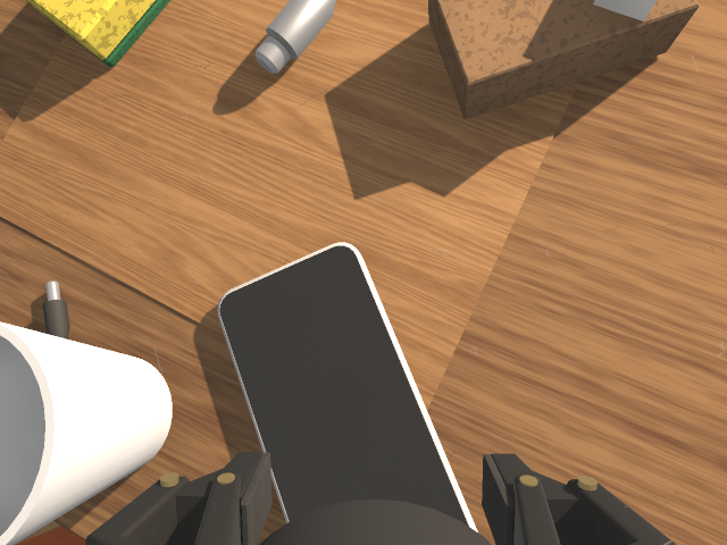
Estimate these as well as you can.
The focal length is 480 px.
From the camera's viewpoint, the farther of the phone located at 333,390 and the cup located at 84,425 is the phone.
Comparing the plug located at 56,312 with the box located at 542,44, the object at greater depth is the plug.
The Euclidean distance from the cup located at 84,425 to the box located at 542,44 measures 8.8 inches.
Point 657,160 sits 8.4 inches from the camera.
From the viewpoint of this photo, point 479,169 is 8.9 inches away.
